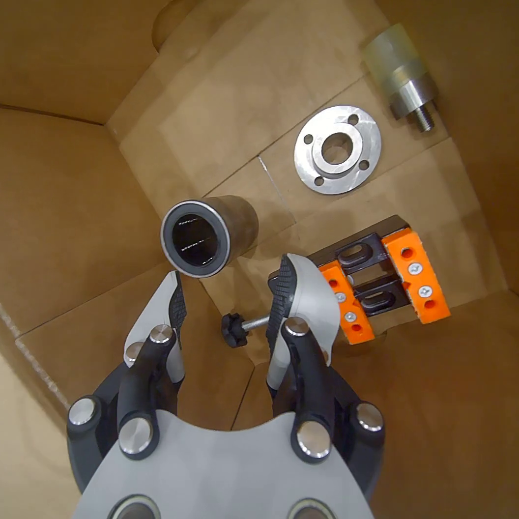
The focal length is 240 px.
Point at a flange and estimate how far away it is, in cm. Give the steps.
Pixel: (337, 146)
Endpoints: (337, 105), (337, 193)
Apparent span = 193 - 105 = 88 px
Physical span: about 6.2 cm
Depth = focal length * physical span / apparent span = 240 * 6.2 / 88 = 16.9 cm
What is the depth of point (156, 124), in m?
0.217
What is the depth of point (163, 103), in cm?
20.8
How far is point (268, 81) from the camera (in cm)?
17.7
